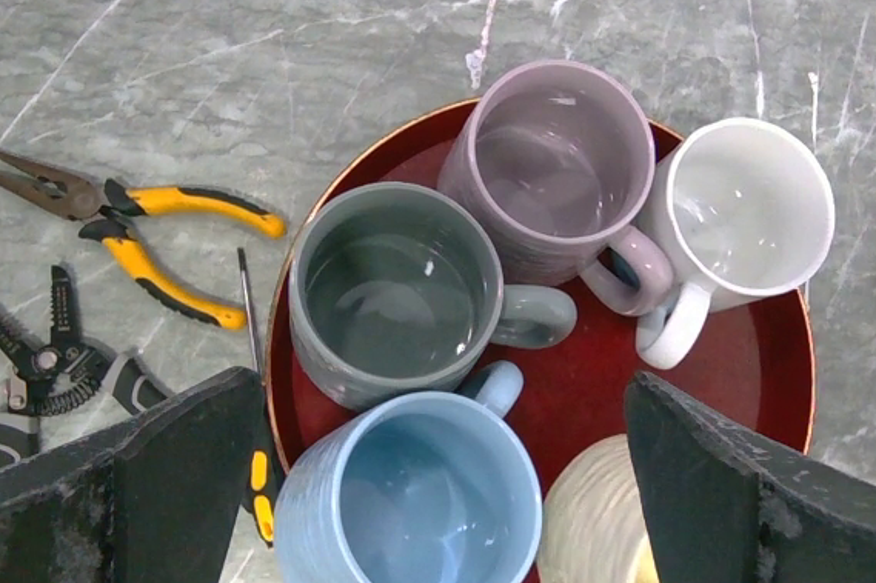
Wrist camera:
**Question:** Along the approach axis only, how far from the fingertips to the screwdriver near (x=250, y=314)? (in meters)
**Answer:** 0.138m

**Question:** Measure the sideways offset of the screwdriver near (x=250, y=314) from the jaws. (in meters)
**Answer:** left by 0.111m

